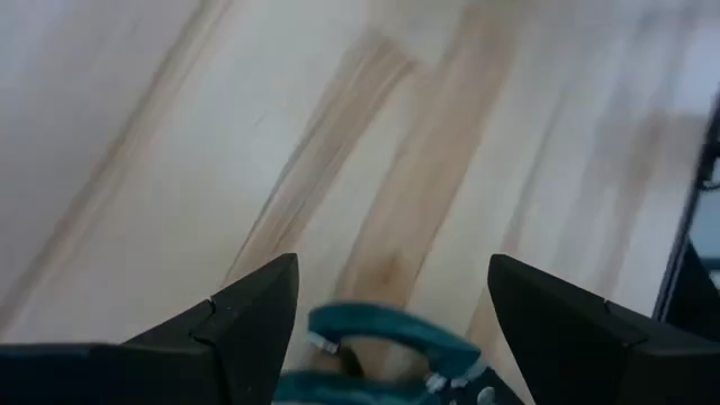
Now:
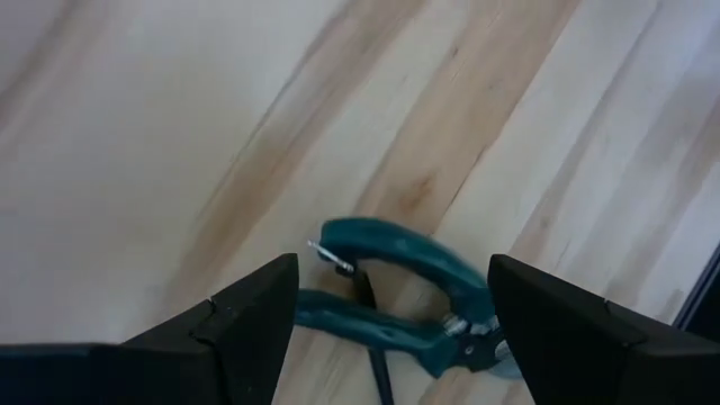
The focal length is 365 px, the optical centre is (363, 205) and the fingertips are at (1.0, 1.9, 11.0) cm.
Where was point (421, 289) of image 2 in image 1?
[401, 355]
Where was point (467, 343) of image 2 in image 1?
[449, 398]
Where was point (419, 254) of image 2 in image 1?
[395, 326]
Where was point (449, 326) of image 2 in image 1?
[430, 385]
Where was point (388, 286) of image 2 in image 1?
[372, 357]
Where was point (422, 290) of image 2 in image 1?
[403, 356]
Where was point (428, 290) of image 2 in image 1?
[408, 355]
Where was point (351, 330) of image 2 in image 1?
[342, 398]
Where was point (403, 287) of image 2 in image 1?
[385, 356]
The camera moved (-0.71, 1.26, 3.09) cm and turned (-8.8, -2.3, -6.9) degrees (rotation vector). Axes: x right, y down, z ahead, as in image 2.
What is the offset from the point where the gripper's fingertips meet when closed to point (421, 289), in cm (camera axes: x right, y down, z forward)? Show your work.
Match in image 1: (401, 355)
Lens distortion: small
Corrected for the turn = (401, 355) rotated by (8.8, 2.3, 6.9) degrees = (399, 298)
Shift in x = 399 - 421 = -22 px
Pixels from centre = 399 - 363 = 36 px
Depth = (focal length * move right - pixels from centre * move ahead) / shift = (365 * (-0.71) - 36 * 3.09) / (-22) = (-259.15 - 111.24) / (-22) = -370.39 / (-22) = 16.8 cm
Right of the camera = (x - centre x) * depth / focal length = (421 - 363) * 16.8 / 365 = 2.7 cm
Down from the camera = (y - centre y) * depth / focal length = (289 - 205) * 16.8 / 365 = 3.9 cm
Offset = (right, down, depth) - fingertips = (2.7, 3.9, 16.8) - (1.0, 1.9, 11.0) = (1.7, 2.0, 5.8) cm
Is that point where the fingertips would close? no
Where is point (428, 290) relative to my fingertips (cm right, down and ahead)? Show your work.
Match in image 1: (408, 355)
Lens distortion: small
Corrected for the turn = (408, 355) rotated by (8.8, 2.3, 6.9) degrees = (406, 298)
Shift in x = 406 - 428 = -22 px
Pixels from centre = 406 - 363 = 43 px
Depth = (focal length * move right - pixels from centre * move ahead) / shift = (365 * (-0.71) - 43 * 3.09) / (-22) = (-259.15 - 132.87) / (-22) = -392.02 / (-22) = 17.8 cm
Right of the camera = (x - centre x) * depth / focal length = (428 - 363) * 17.8 / 365 = 3.2 cm
Down from the camera = (y - centre y) * depth / focal length = (290 - 205) * 17.8 / 365 = 4.1 cm
Offset = (right, down, depth) - fingertips = (3.2, 4.1, 17.8) - (1.0, 1.9, 11.0) = (2.2, 2.2, 6.8) cm
Is that point where the fingertips would close? no
